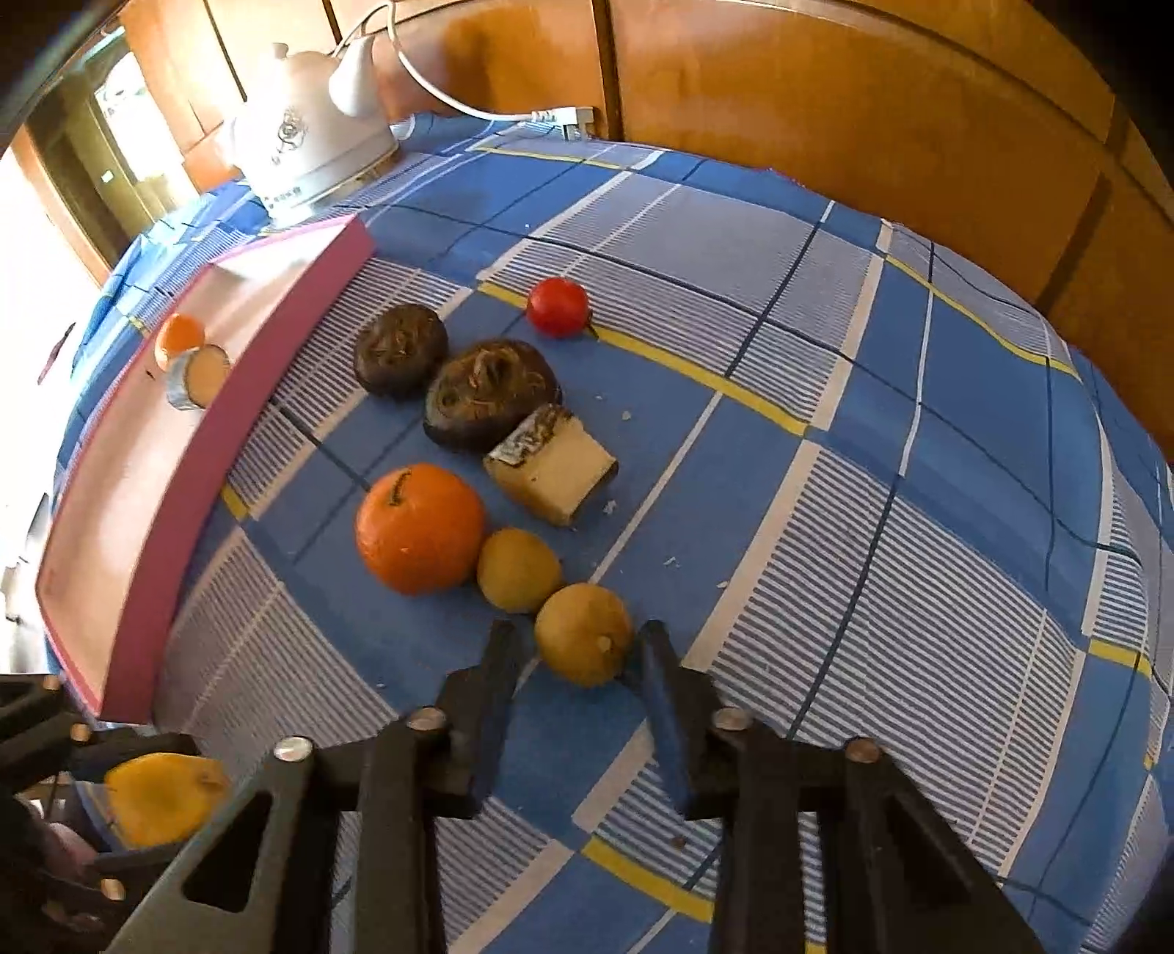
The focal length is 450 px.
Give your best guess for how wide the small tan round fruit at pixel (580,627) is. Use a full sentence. To grasp the small tan round fruit at pixel (580,627), the gripper must open about 25 mm.
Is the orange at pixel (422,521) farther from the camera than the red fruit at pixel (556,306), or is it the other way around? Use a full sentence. Ranking the orange at pixel (422,521) and the red fruit at pixel (556,306) by depth, the farther comes out as the red fruit.
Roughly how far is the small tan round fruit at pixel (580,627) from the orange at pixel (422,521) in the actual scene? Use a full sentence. The distance separating the small tan round fruit at pixel (580,627) and the orange at pixel (422,521) is roughly 50 mm.
